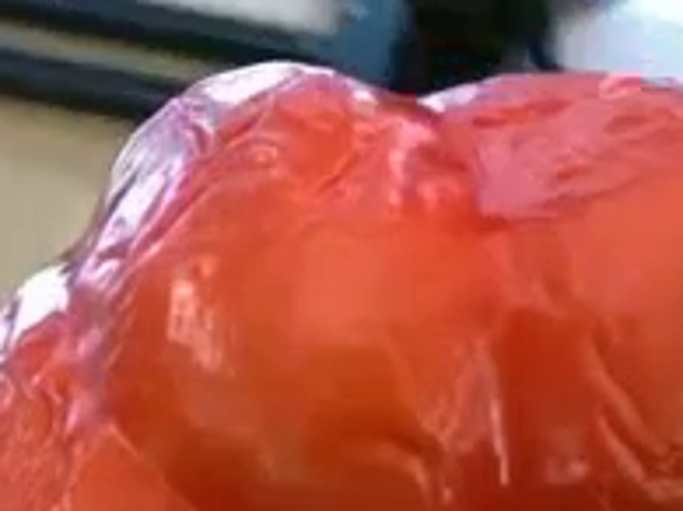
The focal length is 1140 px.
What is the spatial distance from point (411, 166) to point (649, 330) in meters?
0.019

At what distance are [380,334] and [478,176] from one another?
0.58 inches

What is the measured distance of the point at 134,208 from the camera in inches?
3.20

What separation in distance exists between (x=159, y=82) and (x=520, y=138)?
0.529m

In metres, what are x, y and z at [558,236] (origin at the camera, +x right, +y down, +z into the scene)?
(0.013, -0.001, 0.070)

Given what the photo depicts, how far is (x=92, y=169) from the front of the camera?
57.6cm

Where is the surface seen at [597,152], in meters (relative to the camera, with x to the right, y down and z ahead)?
(0.017, -0.007, 0.075)

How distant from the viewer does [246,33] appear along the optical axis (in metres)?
0.604

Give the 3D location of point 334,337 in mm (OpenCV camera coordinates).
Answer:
(0, 5, 67)

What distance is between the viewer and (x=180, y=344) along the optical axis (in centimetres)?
7.1

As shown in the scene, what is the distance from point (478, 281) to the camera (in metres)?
0.070

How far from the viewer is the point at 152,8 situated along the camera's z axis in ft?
2.005

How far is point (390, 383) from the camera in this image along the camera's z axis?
66 millimetres

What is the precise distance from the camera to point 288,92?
0.271 feet

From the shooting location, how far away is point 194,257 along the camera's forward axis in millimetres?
73

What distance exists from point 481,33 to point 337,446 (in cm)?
46.3

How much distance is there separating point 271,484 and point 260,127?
2.5 centimetres

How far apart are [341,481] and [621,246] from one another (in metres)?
0.022
